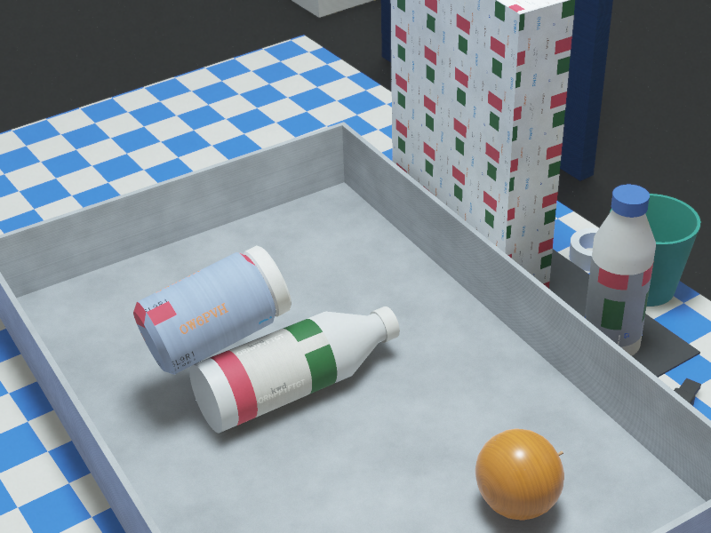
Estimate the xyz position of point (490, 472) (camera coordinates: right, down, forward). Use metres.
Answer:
(0.100, 0.153, 0.880)

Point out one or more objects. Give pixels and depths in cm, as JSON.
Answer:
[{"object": "jar", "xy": [211, 308], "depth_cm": 95.5}]

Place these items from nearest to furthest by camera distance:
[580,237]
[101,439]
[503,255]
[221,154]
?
[101,439] < [503,255] < [580,237] < [221,154]

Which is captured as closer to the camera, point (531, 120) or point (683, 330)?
point (531, 120)

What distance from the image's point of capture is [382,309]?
1048 millimetres

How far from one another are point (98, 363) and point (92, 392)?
0.123 ft

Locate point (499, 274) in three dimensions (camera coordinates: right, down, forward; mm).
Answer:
(131, 8, 1077)

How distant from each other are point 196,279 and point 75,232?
0.231 metres

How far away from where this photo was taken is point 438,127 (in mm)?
1099

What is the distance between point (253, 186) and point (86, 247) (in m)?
0.186

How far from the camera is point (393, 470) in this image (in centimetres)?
95.4

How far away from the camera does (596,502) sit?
3.024 ft

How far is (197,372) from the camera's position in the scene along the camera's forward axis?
0.976 metres

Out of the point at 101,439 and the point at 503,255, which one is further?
the point at 503,255

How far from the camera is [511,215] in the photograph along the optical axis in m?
1.043

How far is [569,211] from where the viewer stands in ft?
4.088

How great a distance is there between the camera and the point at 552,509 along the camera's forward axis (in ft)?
3.009

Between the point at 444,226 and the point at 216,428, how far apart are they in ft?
1.002
